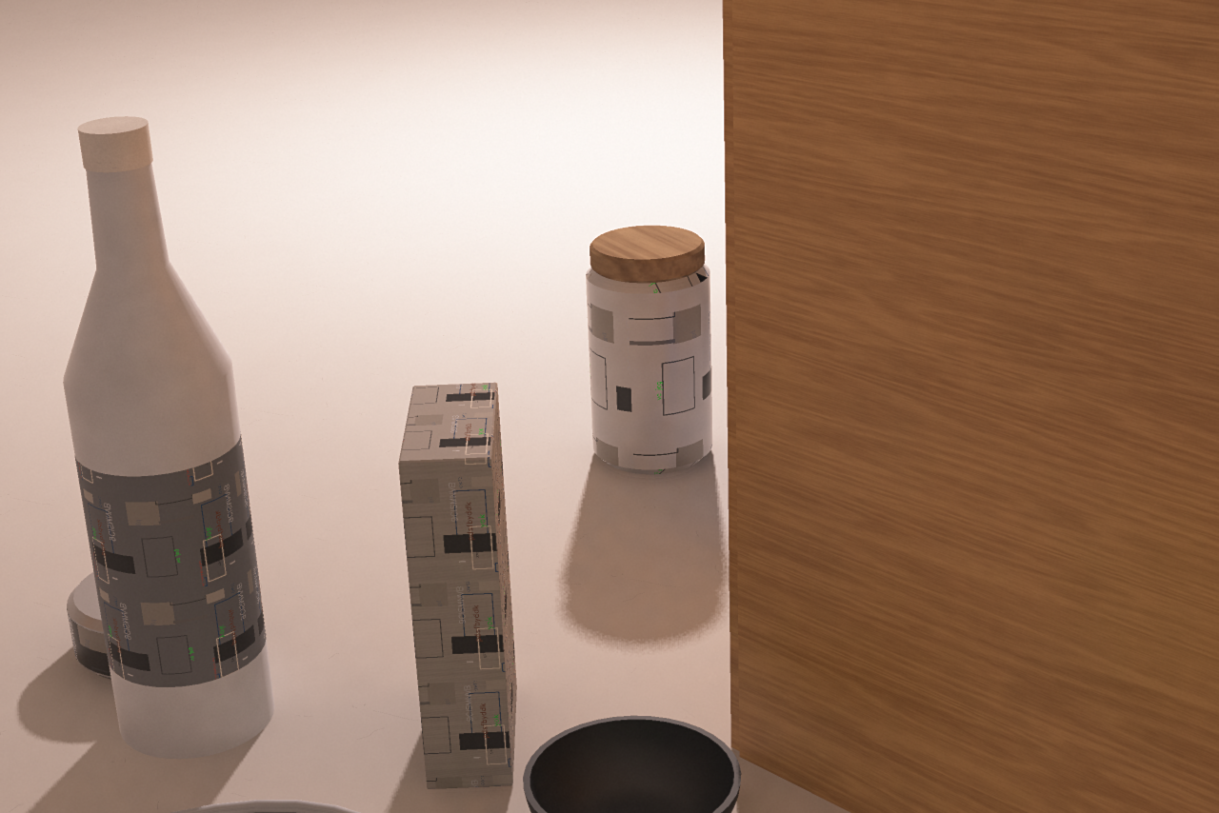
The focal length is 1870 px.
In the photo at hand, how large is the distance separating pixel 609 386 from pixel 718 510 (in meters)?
0.104

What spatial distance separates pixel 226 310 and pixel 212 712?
636mm

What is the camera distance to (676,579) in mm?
1043

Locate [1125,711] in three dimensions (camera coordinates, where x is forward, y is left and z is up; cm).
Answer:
(71.0, -19.6, -11.6)

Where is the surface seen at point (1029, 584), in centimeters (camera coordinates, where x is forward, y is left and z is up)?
(72.4, -16.3, -6.9)

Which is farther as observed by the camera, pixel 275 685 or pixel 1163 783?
pixel 275 685

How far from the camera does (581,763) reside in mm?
850

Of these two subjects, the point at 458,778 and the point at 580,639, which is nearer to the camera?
the point at 458,778

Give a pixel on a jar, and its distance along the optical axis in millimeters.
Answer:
(649,348), 1130 millimeters

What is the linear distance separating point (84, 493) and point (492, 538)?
197 mm

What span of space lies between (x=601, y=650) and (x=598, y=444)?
0.229 metres

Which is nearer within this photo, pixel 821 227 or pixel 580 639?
pixel 821 227

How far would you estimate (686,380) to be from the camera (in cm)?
114.5

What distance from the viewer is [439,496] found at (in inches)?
31.71

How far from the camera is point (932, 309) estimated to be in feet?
2.351

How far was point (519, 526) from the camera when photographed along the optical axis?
1110mm

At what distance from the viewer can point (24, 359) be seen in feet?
4.571

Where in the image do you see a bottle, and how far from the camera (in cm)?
[162, 477], 83.8 cm

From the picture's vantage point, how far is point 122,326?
2.699ft
